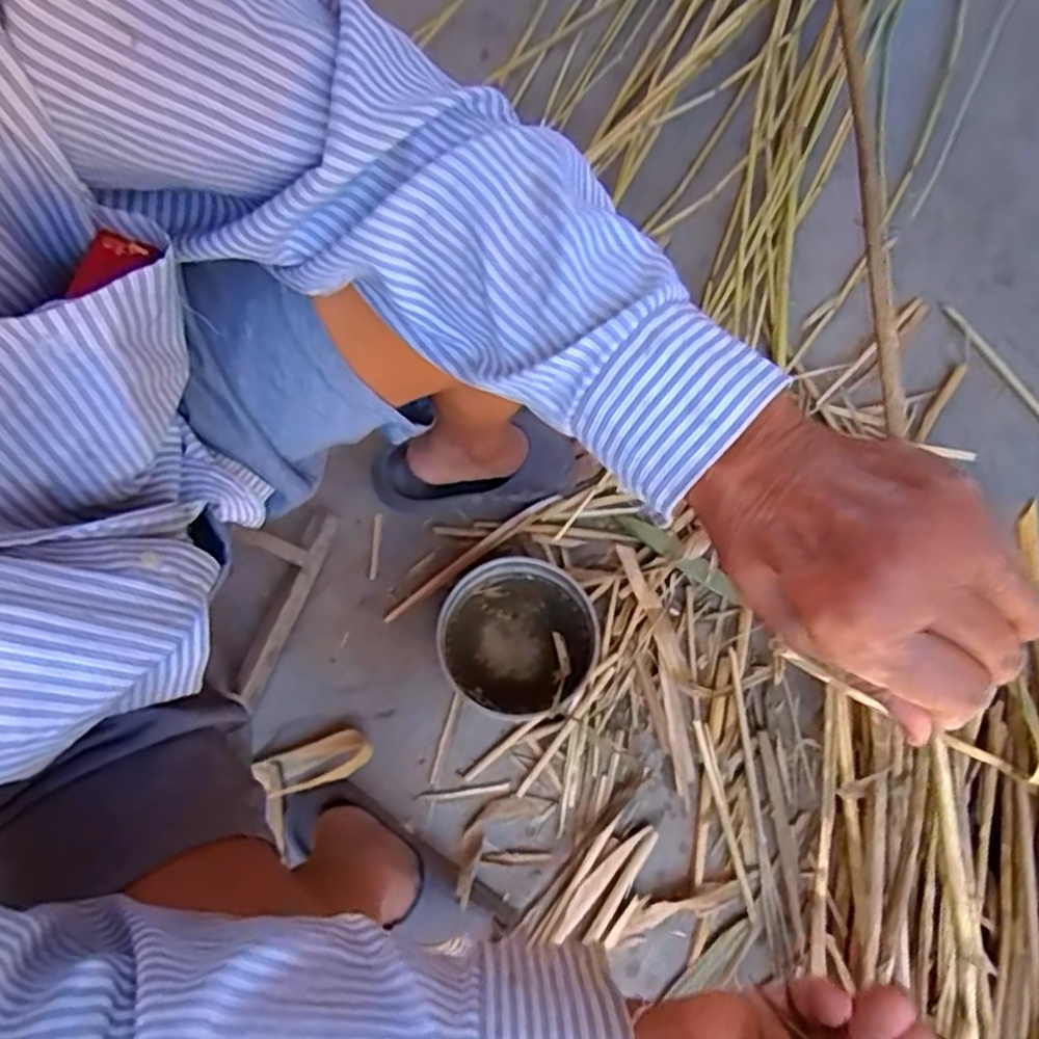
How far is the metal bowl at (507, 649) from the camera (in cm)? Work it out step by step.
Edge pixels: (517, 556), (517, 722)
Actual span: about 17.4 cm
Span in pixels = 722 - 556 = 166 px
Focal length: about 750 px
Distance from the camera = focal length * actual span / span in pixels = 750 * 17.4 / 166 = 78.6 cm
